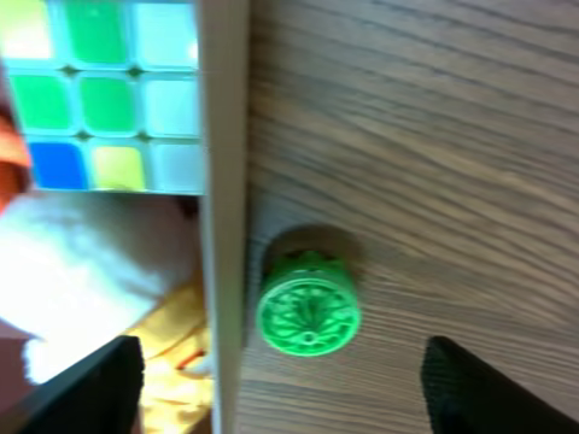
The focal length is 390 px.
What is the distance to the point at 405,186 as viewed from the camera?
18.6cm

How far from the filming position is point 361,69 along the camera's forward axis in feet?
0.530

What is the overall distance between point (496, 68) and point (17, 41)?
0.558 ft

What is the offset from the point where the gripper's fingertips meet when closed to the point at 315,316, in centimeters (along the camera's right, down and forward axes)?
(1.6, 1.5, 9.9)

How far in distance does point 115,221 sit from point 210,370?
0.077 meters

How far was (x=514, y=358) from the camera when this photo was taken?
239 millimetres

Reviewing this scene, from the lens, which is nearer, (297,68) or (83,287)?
(83,287)

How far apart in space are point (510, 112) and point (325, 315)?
0.123m

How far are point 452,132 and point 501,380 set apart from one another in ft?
0.416

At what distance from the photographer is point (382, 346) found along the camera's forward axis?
235mm

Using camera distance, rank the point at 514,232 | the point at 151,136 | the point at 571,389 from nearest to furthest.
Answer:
the point at 151,136
the point at 514,232
the point at 571,389

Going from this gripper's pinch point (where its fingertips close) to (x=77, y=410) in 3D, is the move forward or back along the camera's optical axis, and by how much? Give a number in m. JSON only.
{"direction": "back", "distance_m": 0.029}

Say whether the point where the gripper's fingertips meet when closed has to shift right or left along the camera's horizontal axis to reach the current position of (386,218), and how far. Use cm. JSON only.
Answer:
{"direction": "right", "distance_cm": 5.1}

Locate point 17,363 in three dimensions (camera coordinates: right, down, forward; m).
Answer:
(-0.164, 0.089, 0.229)

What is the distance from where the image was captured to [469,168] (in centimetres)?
18.2

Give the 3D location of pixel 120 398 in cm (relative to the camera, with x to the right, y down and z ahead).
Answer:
(-3.6, 3.9, 8.2)

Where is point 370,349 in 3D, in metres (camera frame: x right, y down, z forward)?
(0.048, 0.079, 0.235)

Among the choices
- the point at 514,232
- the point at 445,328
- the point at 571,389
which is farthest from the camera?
the point at 571,389

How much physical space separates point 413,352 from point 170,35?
21.4cm

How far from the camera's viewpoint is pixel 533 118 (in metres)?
0.171

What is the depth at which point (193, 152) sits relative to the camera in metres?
0.120

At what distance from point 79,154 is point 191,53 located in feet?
0.157

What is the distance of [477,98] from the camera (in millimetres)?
167

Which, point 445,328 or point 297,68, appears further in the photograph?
point 445,328

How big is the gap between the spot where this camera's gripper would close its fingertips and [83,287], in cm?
7.7

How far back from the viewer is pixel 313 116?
17.0 cm

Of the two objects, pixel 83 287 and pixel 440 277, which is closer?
pixel 83 287
